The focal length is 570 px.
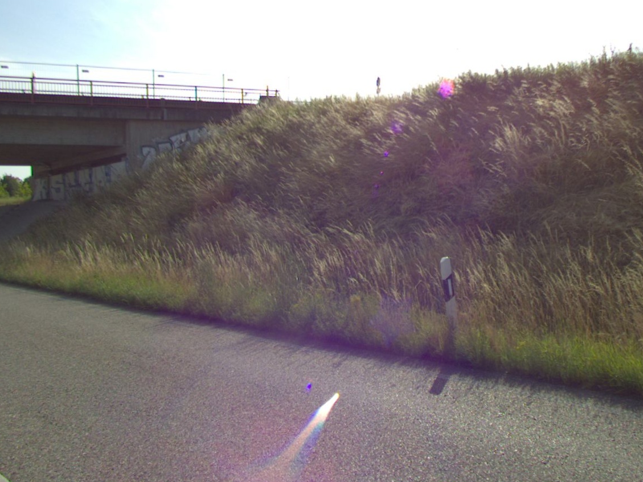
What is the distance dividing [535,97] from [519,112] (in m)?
0.70

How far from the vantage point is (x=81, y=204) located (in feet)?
83.3

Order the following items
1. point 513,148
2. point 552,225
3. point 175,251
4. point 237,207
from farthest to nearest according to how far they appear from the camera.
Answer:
1. point 237,207
2. point 175,251
3. point 513,148
4. point 552,225

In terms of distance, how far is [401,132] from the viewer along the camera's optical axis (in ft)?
54.2

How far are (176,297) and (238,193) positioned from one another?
28.9ft

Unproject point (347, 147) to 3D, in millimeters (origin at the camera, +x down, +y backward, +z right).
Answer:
(-2800, -17332, 826)

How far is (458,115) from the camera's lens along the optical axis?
15405 millimetres

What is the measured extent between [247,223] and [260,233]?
600 millimetres

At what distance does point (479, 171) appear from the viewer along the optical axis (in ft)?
41.8

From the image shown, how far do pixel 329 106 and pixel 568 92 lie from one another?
10.5m

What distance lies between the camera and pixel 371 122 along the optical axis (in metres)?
18.3

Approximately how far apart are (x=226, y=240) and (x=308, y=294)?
725 cm

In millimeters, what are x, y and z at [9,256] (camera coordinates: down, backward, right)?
(510, -20360, -10660)

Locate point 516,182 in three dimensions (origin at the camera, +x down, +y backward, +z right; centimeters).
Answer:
(-115, -1136, 400)

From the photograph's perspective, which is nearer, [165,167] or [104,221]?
[104,221]

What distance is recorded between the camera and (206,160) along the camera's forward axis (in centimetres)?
2185

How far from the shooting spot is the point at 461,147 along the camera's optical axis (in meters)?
14.2

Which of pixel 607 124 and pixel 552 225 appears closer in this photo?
pixel 552 225

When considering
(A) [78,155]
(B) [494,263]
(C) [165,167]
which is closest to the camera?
(B) [494,263]

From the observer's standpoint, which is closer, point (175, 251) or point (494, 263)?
point (494, 263)

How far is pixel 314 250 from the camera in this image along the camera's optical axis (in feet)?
41.6

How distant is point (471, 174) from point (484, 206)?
183 centimetres

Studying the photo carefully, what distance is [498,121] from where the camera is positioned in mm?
14073
